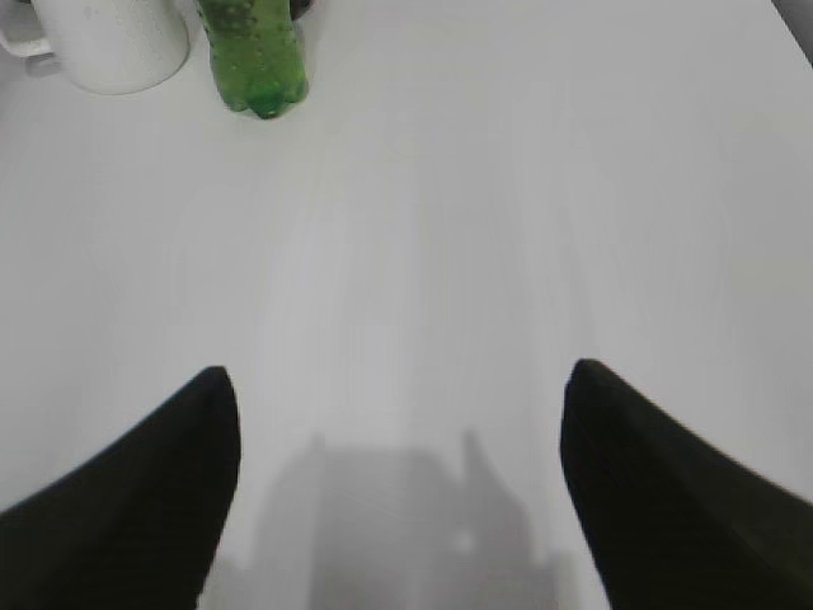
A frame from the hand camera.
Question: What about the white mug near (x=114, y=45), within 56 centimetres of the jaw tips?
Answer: yes

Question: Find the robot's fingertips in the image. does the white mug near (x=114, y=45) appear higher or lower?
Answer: higher

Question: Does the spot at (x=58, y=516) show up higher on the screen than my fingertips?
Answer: no

